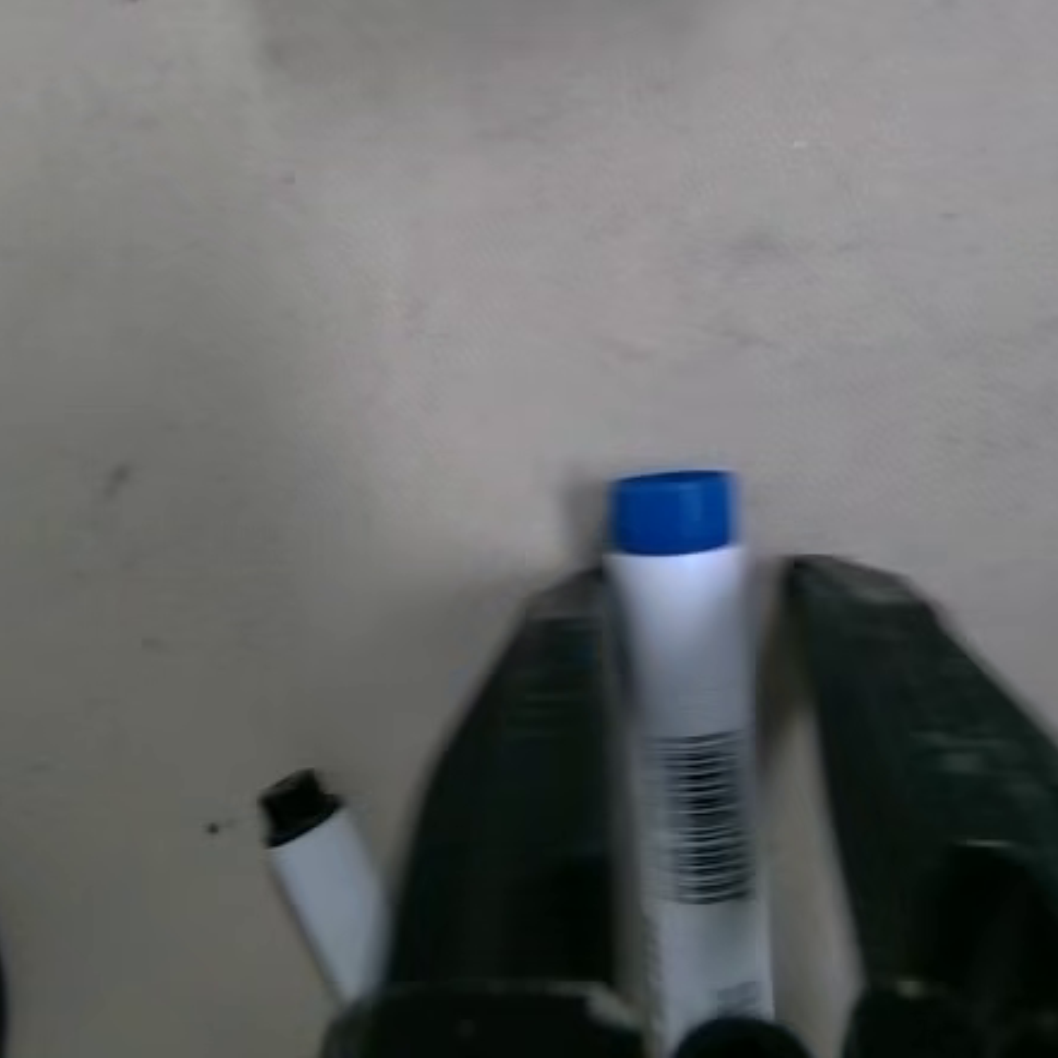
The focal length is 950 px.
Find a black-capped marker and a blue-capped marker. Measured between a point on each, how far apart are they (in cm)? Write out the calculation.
Black-capped marker: at (320, 869), depth ≈ 10.6 cm
Blue-capped marker: at (675, 701), depth ≈ 9.6 cm
Gap in the image plane ≈ 4.4 cm
Depth gap = 10.6 - 9.6 = 1.0 cm
Distance = √(gap in the image plane² + depth gap²) = √(4.4² + 1.0²) = 4.5 cm
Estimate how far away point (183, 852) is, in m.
0.11
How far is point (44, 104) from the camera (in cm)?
10.0
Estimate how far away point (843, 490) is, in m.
0.11
